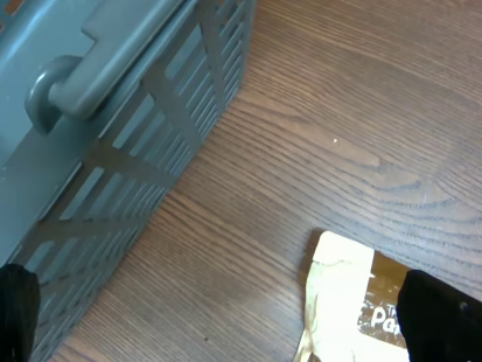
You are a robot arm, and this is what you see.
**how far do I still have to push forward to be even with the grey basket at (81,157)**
3.2 centimeters

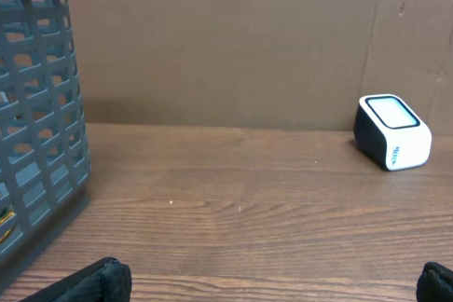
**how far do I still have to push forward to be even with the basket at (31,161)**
17.5 centimeters

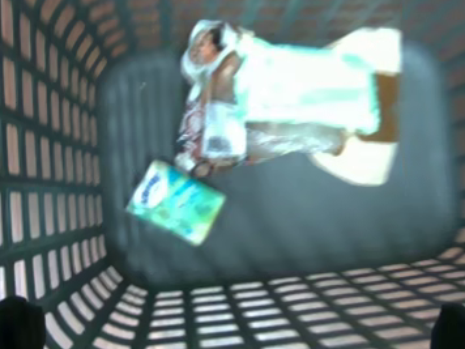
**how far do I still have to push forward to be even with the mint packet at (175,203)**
25.9 centimeters

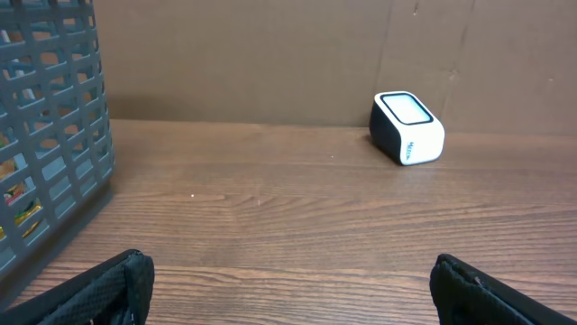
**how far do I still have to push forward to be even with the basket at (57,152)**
17.6 centimeters

